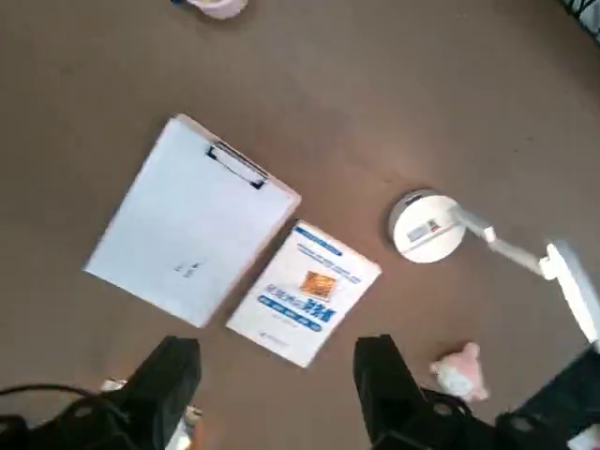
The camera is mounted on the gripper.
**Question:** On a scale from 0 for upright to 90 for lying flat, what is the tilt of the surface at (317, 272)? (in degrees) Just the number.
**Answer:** 88

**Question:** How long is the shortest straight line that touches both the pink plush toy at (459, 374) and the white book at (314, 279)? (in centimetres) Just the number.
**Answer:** 22.0

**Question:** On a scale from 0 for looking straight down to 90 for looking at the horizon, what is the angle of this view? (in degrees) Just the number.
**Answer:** 22

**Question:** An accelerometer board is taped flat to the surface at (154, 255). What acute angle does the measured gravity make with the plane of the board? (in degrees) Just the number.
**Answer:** 89

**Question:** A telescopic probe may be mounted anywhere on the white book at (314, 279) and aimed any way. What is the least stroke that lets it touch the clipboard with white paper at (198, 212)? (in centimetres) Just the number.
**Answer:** 1.7

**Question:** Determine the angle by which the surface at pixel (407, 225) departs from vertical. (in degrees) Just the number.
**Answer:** 89

